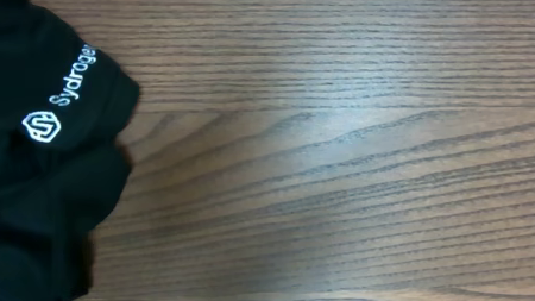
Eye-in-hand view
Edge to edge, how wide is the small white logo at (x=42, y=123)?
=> Best guess: 1.6cm.
